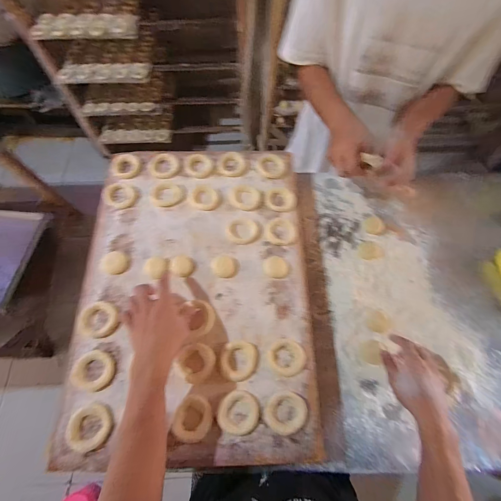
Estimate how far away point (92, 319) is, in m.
0.479
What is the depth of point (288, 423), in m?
0.436
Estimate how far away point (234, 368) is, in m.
0.462
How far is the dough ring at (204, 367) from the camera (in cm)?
46.4
